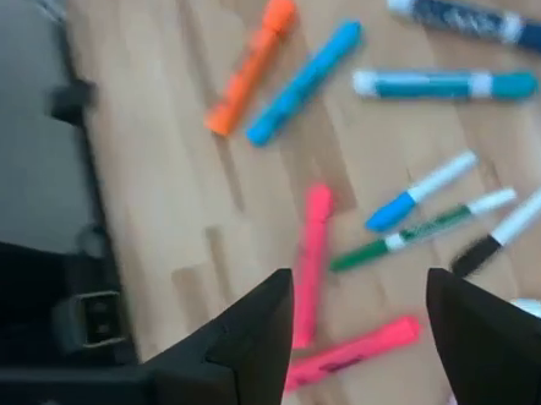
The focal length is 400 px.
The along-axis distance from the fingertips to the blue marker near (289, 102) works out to 21.9 cm.
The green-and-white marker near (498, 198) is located 18.9 cm from the end effector's fingertips.
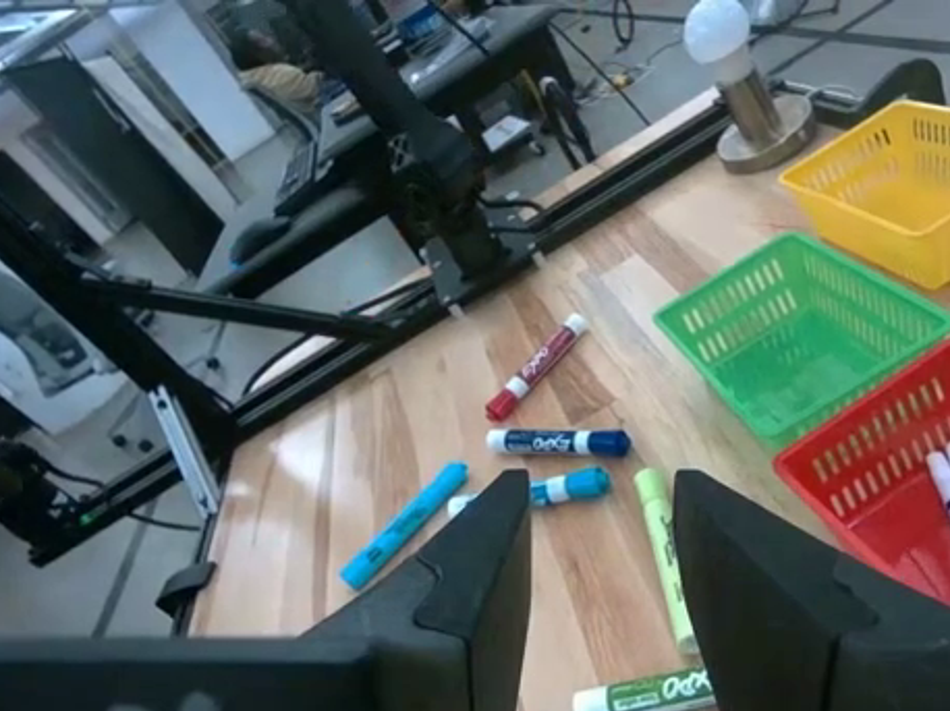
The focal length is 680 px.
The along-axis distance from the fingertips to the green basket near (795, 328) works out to 35.1 cm.
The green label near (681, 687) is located 23.8 cm from the end effector's fingertips.
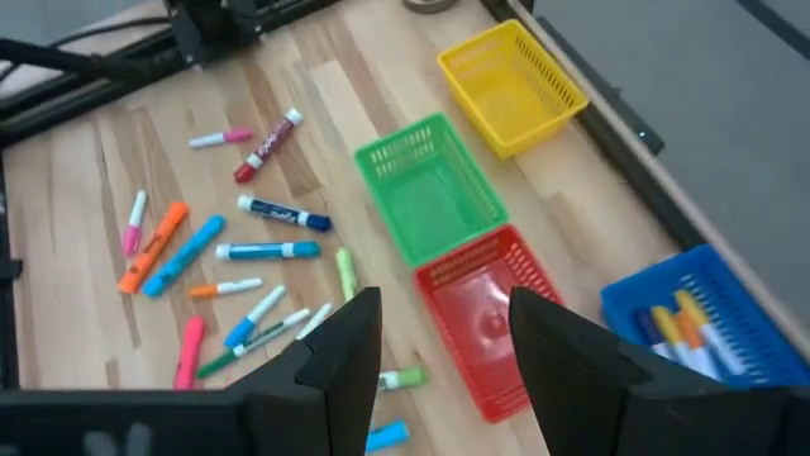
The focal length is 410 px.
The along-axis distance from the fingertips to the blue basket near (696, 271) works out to 26.0 cm.
